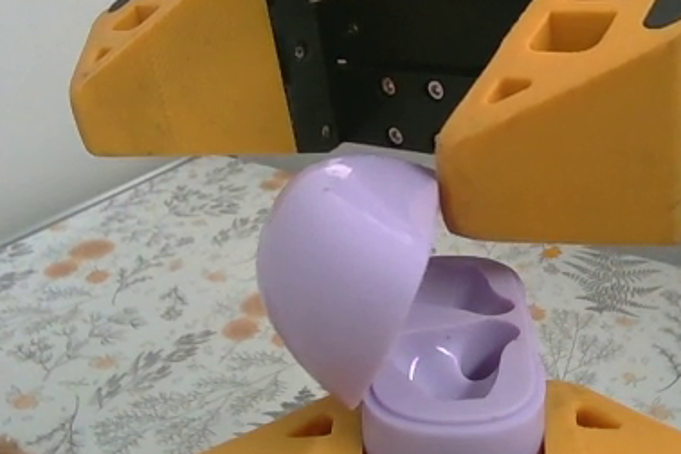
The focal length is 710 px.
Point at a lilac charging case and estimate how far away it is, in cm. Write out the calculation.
Position in the image: (417, 335)
Edge pixels: (342, 402), (529, 313)
Size in the image = sqrt((529 - 342)^2 + (402 - 313)^2) = 207 px
Physical size ≈ 2.5 cm
Depth = focal length * physical size / size in the image = 710 * 2.5 / 207 = 8.6 cm
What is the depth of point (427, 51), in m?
0.187
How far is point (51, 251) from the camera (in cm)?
68.7
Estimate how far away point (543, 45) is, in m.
0.106
